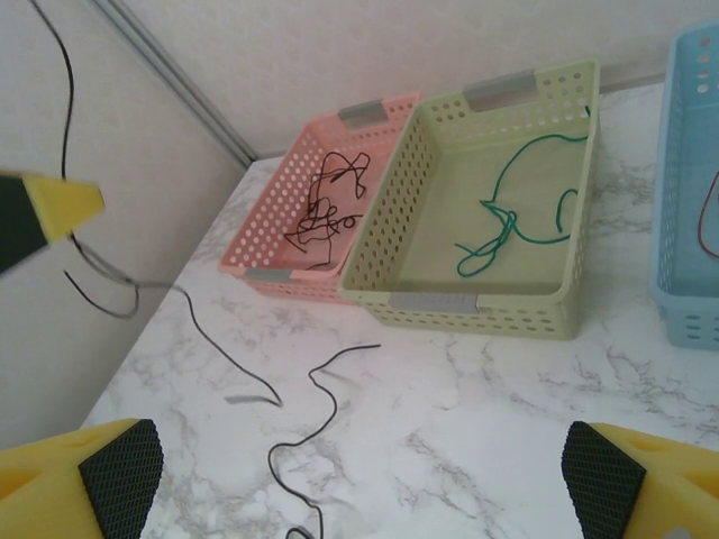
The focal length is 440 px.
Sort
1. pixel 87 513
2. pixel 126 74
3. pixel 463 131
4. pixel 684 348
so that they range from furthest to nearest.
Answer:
pixel 126 74 → pixel 463 131 → pixel 684 348 → pixel 87 513

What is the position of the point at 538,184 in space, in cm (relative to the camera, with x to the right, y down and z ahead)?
(19.5, -9.6, 48.2)

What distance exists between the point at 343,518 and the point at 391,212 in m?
0.311

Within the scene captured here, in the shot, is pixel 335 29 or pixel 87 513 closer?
pixel 87 513

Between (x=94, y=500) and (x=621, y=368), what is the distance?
0.363 metres

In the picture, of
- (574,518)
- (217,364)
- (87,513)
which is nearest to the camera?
(87,513)

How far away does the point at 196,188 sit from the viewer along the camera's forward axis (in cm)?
89.1

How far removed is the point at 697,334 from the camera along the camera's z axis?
29.9cm

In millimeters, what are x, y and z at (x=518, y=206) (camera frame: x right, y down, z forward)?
(172, -73, 479)

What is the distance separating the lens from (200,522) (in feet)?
1.501

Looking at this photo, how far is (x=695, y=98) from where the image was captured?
426 mm

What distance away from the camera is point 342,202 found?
0.654 m

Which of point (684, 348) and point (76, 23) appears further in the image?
point (76, 23)

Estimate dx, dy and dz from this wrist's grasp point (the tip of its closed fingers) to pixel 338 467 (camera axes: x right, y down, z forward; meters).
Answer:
(-0.020, 0.147, 0.320)

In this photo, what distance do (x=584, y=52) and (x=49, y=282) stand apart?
82.1 centimetres

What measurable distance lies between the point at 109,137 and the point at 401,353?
2.119 ft

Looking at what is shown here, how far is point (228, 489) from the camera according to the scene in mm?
464

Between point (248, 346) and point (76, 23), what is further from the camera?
point (76, 23)

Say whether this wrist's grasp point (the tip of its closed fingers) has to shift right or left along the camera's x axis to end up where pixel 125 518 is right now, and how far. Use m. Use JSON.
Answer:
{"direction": "left", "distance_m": 0.044}

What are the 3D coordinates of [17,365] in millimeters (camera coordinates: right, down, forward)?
(-515, 140, 661)

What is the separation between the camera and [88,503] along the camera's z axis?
7.2 centimetres

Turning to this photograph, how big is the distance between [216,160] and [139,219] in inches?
8.27

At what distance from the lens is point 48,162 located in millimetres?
687

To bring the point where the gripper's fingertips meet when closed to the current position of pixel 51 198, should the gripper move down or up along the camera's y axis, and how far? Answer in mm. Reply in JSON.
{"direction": "up", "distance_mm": 74}

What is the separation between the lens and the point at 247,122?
879mm

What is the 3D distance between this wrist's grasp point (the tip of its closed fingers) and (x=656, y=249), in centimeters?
28.4

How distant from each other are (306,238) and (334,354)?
21.1 centimetres
